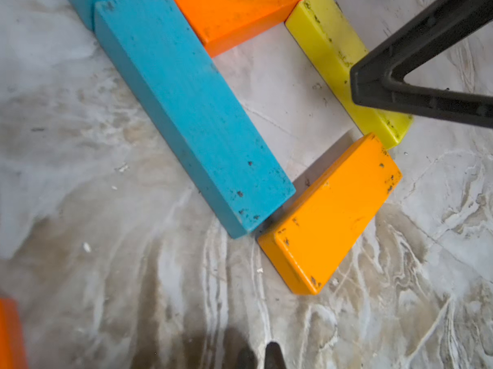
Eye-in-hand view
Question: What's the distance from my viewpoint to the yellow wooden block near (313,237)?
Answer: It's roughly 11.0 centimetres from the lens.

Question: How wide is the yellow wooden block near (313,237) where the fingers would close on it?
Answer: 3.0 centimetres

